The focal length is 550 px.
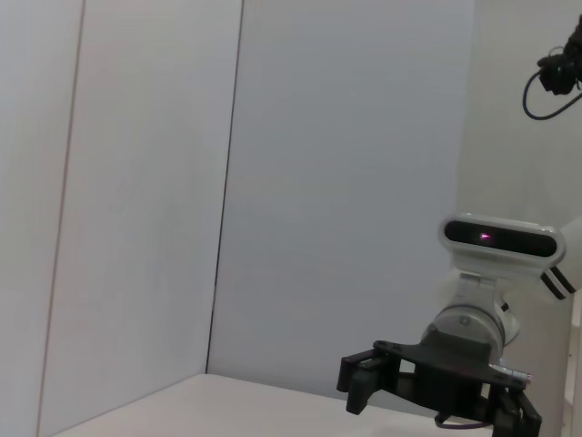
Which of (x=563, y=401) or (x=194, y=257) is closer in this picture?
(x=194, y=257)

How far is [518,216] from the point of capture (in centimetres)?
154.9

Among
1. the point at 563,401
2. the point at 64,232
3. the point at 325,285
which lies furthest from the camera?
the point at 563,401

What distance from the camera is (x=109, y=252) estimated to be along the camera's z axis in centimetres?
67.1

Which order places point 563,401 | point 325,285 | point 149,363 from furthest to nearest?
point 563,401, point 325,285, point 149,363

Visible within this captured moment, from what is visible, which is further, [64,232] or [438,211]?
[438,211]

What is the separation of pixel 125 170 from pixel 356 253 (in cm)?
39.1

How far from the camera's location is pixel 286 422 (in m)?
0.739

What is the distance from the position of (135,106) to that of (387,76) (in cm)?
41.5

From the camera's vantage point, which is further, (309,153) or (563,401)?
(563,401)

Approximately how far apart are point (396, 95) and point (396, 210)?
0.185m

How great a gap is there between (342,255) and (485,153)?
85.0 centimetres

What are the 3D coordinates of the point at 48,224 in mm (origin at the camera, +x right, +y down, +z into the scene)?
(-243, 4, 574)

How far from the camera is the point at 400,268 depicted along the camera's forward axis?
34.44 inches

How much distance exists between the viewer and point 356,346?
0.886 m

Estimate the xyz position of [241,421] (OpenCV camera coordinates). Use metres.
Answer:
(-0.057, 0.262, 0.727)

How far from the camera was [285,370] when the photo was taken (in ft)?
2.993

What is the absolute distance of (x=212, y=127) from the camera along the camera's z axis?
2.891ft

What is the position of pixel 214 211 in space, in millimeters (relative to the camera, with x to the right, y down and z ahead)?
(-117, -15, 916)

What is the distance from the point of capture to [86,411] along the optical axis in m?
0.665

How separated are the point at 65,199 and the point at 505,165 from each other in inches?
50.75

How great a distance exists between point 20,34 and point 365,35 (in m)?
0.553

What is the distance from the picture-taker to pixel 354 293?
89.0 cm
